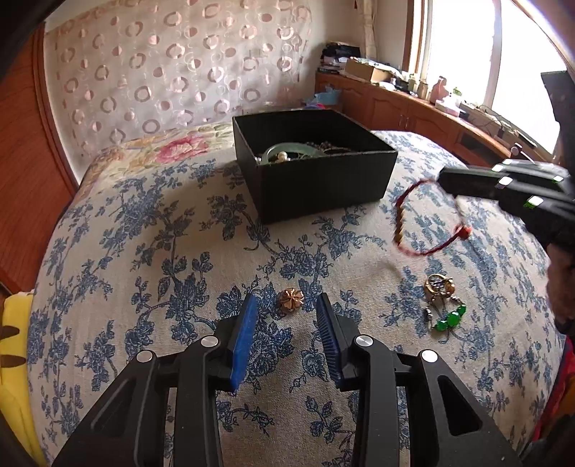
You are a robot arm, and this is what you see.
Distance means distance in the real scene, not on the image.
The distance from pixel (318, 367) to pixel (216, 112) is two hundred eight centimetres.
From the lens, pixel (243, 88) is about one hundred fifty-seven centimetres away.
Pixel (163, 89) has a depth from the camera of one hundred twenty-six centimetres.
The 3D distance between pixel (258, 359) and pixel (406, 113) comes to one hundred fifty-seven centimetres.
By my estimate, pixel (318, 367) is eleven centimetres from the camera.
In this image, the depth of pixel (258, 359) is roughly eleven centimetres.
